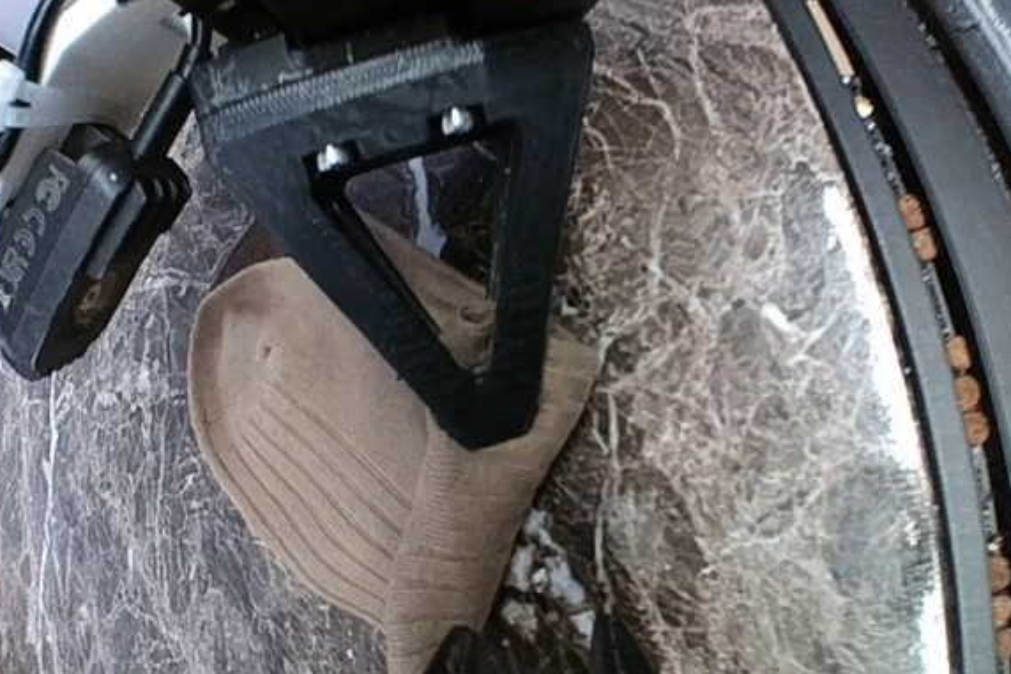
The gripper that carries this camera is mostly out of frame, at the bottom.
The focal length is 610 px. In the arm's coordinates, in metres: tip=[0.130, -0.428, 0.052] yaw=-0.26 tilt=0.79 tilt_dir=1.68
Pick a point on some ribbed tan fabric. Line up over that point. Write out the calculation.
Ribbed tan fabric: at (395, 519)
Spot straight below the gripper: (598, 605)
Offset right in the picture ≈ -0.047 m
Offset up in the picture ≈ 0.021 m
Picture right, in the arm's axes = (cos(yaw), sin(yaw)) = (cos(-0.26), sin(-0.26)) = (0.966, -0.257)
Picture up, in the arm's axes = (-sin(yaw), cos(yaw)) = (0.257, 0.966)
Move = offset right × picture right + offset up × picture up = -0.047 × (0.966, -0.257) + 0.021 × (0.257, 0.966) = (-0.040, 0.032) m
Target = tip + move = (0.130, -0.428) + (-0.040, 0.032) = (0.090, -0.396) m
Length of the move = √((-0.040)² + 0.032²) = 0.051 m
Already lined up (within 0.02 m)? 0.051 ≥ 0.02, so no
